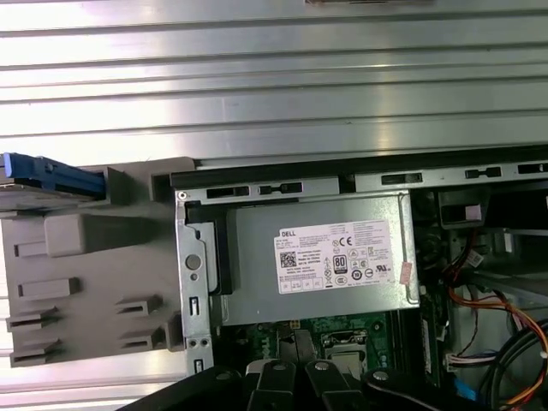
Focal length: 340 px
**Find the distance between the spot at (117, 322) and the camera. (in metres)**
0.367 metres.

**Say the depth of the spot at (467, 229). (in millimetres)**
364 millimetres.

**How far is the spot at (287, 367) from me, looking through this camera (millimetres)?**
113 millimetres.

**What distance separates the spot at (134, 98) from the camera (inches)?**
15.0 inches.

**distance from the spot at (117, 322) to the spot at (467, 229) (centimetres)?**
39.4 centimetres.

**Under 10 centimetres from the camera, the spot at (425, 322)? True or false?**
False.

